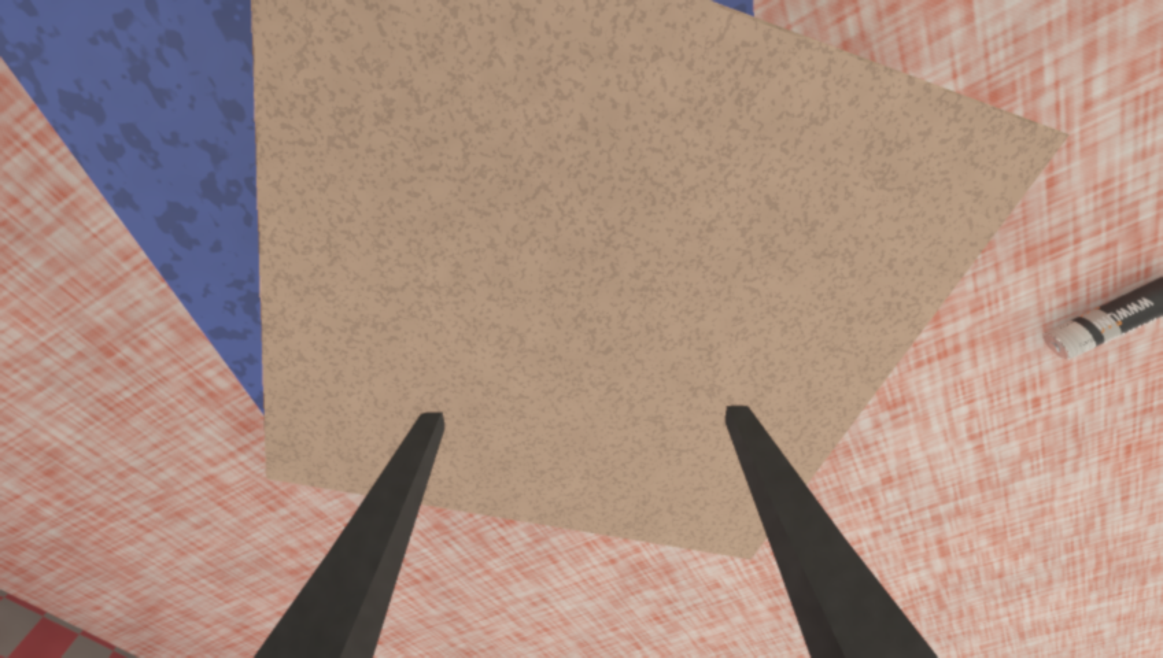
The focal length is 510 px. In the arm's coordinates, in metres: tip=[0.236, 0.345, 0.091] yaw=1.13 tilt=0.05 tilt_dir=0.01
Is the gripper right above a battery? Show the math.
Battery: at (1107, 321)
Where the gripper would land: (579, 323)
Gap right in the image ≈ 0.287 m
Gap up in the image ≈ -0.056 m
Image right, in the arm's axes = (cos(yaw), sin(yaw)) = (cos(1.13), sin(1.13)) = (0.427, 0.904)
Image up, in the arm's axes = (-sin(yaw), cos(yaw)) = (-0.904, 0.427)
Move = gap right × image right + gap up × image up = 0.287 × (0.427, 0.904) + (-0.056) × (-0.904, 0.427) = (0.173, 0.236) m
Target = tip + move = (0.236, 0.345) + (0.173, 0.236) = (0.409, 0.581) m
Length of the move = √(0.173² + 0.236²) = 0.293 m
Lined up (within 0.02 m)? 0.293 ≥ 0.02, so no
